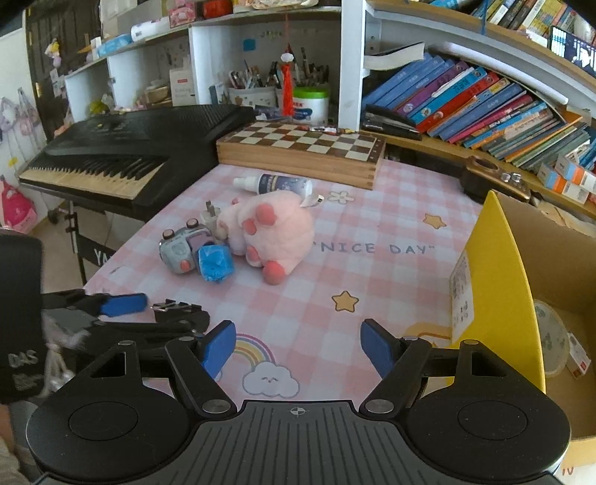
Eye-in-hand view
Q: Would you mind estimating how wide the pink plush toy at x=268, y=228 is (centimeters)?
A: 8.7 centimeters
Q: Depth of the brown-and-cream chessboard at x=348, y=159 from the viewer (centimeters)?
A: 39.6 centimeters
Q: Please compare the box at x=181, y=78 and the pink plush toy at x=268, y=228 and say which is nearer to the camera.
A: The pink plush toy
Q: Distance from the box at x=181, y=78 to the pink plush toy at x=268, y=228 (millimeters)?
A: 696 millimeters
